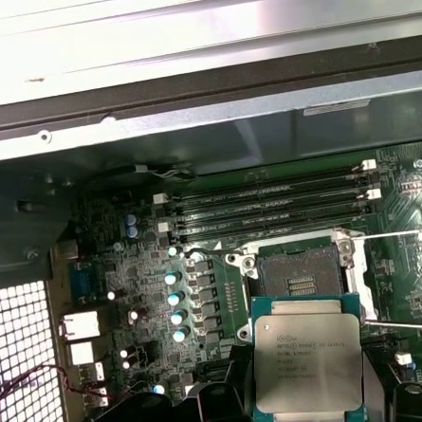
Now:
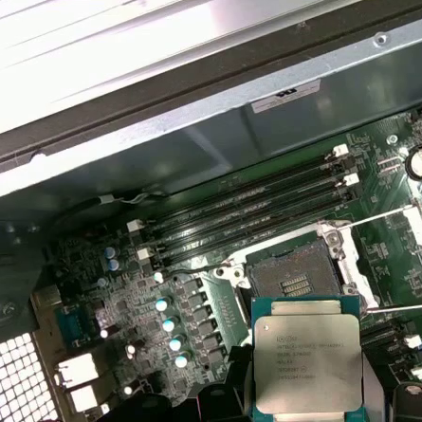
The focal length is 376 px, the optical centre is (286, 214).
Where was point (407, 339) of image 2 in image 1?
[398, 356]
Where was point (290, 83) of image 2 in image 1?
[350, 97]
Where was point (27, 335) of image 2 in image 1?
[41, 282]
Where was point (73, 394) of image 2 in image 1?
[72, 346]
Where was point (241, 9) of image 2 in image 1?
[298, 12]
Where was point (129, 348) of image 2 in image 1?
[132, 314]
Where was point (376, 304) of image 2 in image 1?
[374, 317]
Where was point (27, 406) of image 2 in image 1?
[31, 349]
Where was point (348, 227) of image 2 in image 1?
[362, 238]
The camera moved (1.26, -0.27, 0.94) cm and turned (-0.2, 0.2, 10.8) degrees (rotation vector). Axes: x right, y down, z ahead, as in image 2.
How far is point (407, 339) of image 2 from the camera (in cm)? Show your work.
Match in image 1: (398, 356)
Lens distortion: small
With the camera's turn undone = (398, 356) rotated by (0.2, -0.2, -10.8) degrees = (421, 331)
Parallax in x = 421 - 407 = 14 px
Pixels from centre = 421 - 286 = 135 px
Depth = (focal length * move right - pixels from centre * move ahead) / parallax = (376 * 1.26 - 135 * 0.94) / 14 = (473.76 - 126.9) / 14 = 346.86 / 14 = 24.8 cm
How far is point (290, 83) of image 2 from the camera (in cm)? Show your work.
Match in image 1: (350, 97)
Lens distortion: small
With the camera's turn undone = (350, 97) rotated by (0.2, -0.2, -10.8) degrees = (326, 86)
Parallax in x = 326 - 290 = 36 px
Pixels from centre = 326 - 286 = 40 px
Depth = (focal length * move right - pixels from centre * move ahead) / parallax = (376 * 1.26 - 40 * 0.94) / 36 = (473.76 - 37.6) / 36 = 436.16 / 36 = 12.1 cm
